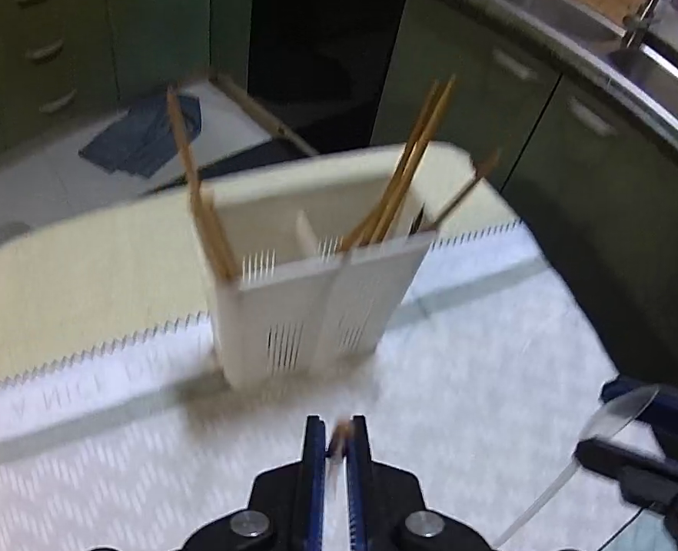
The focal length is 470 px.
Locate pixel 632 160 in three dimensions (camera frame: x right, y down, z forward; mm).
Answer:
(534, -222, 730)

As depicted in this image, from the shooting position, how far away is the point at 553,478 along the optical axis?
35.8 cm

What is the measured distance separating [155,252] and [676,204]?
2.731ft

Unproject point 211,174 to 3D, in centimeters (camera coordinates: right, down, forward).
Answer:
(-42.2, -34.4, 152.0)

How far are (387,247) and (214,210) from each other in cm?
10.3

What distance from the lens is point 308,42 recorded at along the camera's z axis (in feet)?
4.159

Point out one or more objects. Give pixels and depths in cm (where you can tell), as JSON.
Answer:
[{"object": "clear plastic spoon", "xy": [619, 412]}, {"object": "patterned tablecloth", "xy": [108, 489], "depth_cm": 30.1}, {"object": "white utensil holder", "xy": [319, 293], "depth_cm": 28.0}, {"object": "wooden chopstick", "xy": [336, 435]}]

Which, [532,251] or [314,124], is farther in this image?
[314,124]

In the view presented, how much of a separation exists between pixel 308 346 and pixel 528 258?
11.63 inches

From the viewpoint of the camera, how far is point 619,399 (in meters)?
0.165

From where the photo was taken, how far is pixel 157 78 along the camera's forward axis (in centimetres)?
165.5

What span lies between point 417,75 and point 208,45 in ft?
3.461

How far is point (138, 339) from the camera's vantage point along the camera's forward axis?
1.246ft

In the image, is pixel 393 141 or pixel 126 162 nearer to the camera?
pixel 393 141

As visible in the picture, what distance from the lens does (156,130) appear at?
162.1 cm

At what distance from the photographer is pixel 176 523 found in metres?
0.296

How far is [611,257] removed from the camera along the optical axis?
0.855 m

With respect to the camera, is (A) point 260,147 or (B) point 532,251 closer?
(B) point 532,251
